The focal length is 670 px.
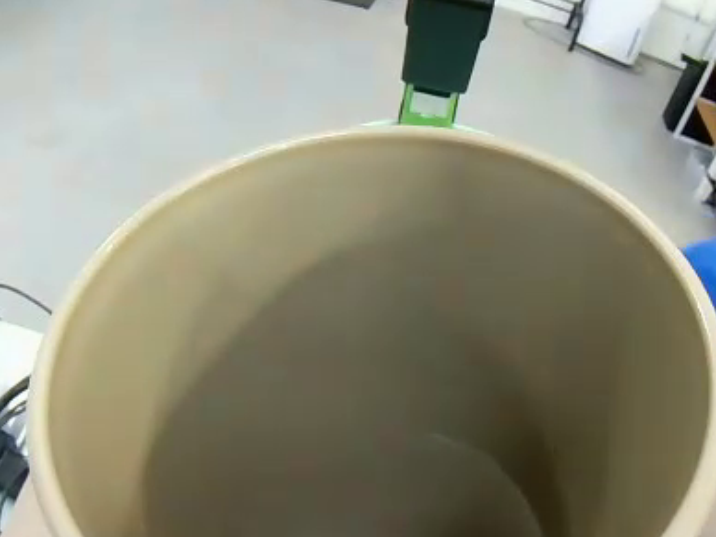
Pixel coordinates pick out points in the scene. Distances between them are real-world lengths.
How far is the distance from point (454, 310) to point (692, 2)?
12.390 ft

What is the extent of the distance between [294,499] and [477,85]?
285.6cm

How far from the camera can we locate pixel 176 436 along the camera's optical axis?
4.57 inches

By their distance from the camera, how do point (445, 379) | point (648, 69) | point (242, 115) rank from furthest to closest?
point (648, 69)
point (242, 115)
point (445, 379)

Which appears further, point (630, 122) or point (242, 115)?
point (630, 122)

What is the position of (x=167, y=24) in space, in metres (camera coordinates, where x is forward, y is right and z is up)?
(2.841, -0.865, 1.121)

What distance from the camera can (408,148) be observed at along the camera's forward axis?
4.67 inches

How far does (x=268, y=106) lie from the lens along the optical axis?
8.089 ft

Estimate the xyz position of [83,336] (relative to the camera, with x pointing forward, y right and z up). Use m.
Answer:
(0.093, -0.041, -0.009)

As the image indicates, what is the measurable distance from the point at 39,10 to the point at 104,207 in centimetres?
160.6

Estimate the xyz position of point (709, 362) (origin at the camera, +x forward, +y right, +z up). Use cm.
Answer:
(7.8, 4.6, -1.1)

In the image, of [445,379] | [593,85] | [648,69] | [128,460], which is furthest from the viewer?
[648,69]

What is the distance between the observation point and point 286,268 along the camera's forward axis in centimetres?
12.5

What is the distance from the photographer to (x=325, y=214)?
123 millimetres

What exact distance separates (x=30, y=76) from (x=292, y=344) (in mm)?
2768

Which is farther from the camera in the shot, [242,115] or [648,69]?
[648,69]

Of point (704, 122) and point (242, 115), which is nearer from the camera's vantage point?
point (242, 115)

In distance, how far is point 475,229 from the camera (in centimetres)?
12.2

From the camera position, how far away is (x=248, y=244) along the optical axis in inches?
4.69

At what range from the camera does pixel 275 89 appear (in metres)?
2.55

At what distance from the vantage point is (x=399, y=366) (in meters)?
0.14

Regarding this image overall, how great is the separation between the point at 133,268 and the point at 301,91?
2.57 meters

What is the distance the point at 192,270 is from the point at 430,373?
0.06 meters
